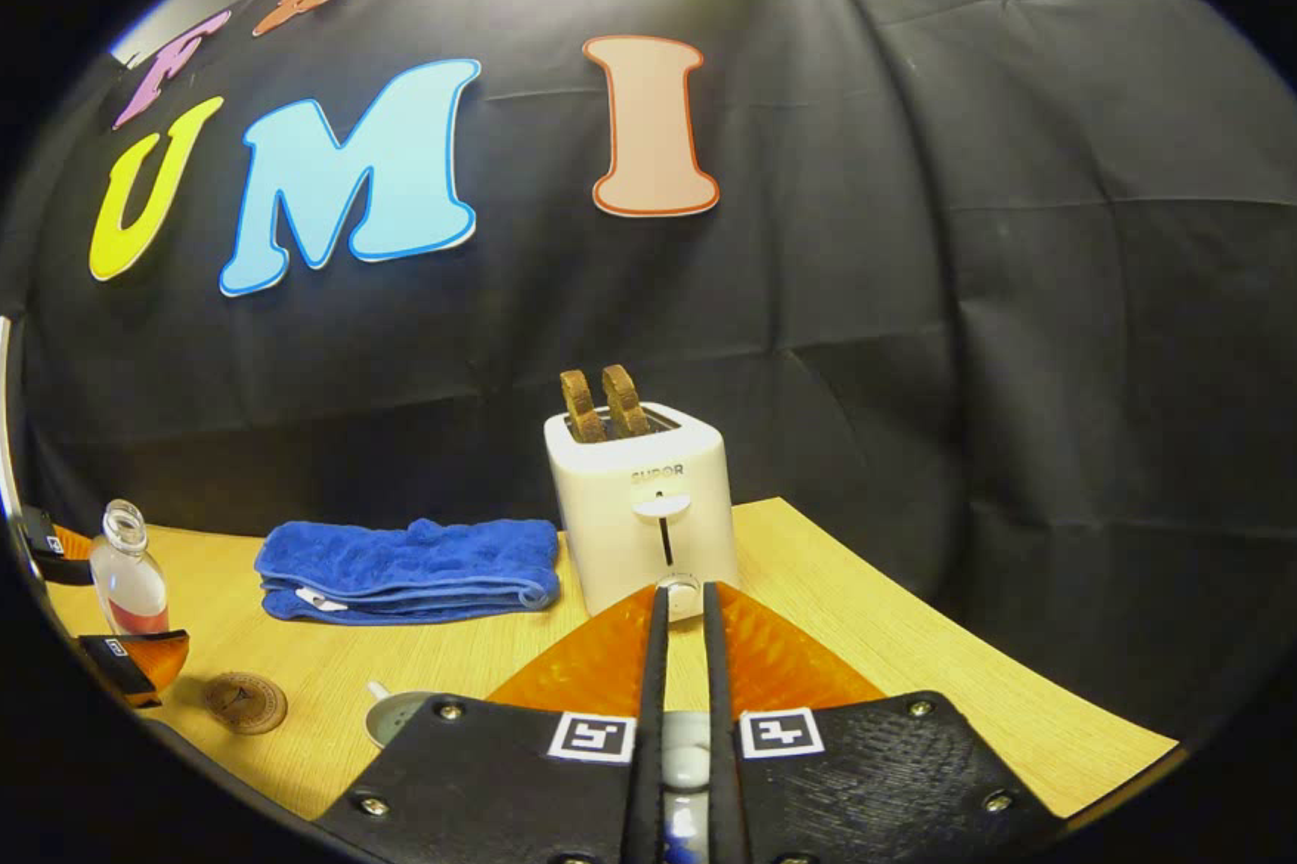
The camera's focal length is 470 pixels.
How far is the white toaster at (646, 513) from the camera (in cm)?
33.0
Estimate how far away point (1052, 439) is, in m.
0.35
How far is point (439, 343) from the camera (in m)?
0.46
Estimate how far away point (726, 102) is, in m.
0.54
